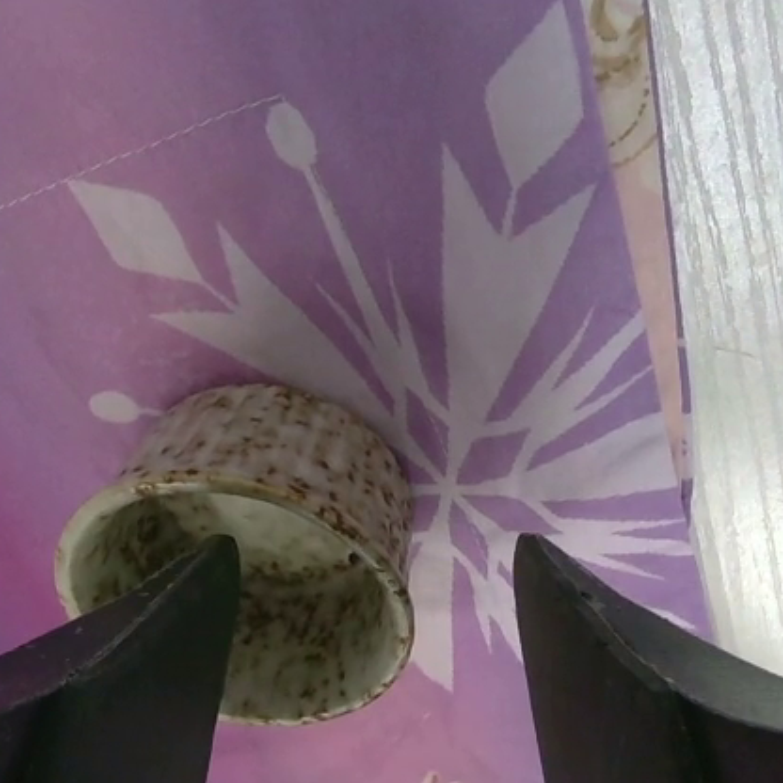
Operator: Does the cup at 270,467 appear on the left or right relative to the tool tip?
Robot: left
